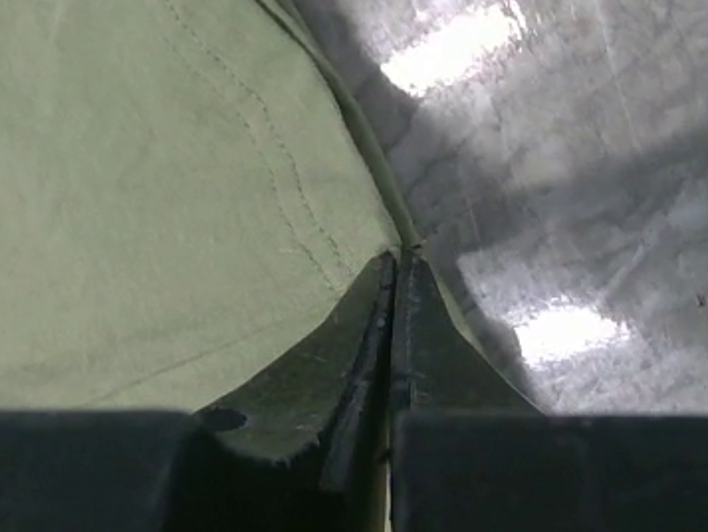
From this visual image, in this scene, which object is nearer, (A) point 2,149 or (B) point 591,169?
(B) point 591,169

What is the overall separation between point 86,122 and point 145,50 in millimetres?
27

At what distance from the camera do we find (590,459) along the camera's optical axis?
33 millimetres

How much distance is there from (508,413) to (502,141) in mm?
132

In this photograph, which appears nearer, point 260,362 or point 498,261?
point 498,261

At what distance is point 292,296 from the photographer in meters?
0.184

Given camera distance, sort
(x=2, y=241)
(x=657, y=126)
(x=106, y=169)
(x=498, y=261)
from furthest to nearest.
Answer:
(x=2, y=241)
(x=106, y=169)
(x=498, y=261)
(x=657, y=126)

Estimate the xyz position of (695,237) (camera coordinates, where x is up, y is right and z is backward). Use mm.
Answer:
(6, 68, -150)

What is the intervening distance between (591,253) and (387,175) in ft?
0.155

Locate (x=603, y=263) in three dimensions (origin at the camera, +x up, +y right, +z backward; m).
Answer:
(0.001, 0.052, -0.160)

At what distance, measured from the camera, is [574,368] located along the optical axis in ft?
0.562

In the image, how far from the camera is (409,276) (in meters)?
0.133

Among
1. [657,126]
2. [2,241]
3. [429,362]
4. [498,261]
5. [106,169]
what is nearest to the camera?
[429,362]

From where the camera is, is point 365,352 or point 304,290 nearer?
point 365,352

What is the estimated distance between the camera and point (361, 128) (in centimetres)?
16.9

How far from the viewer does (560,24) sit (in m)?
0.148

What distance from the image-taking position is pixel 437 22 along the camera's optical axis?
15.9 cm

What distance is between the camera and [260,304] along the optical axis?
0.619ft

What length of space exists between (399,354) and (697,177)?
0.270ft

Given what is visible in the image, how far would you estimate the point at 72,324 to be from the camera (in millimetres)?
218

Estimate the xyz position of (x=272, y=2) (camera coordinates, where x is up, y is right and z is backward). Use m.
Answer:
(0.056, -0.017, -0.163)

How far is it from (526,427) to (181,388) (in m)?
0.187

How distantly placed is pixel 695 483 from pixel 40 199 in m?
0.202
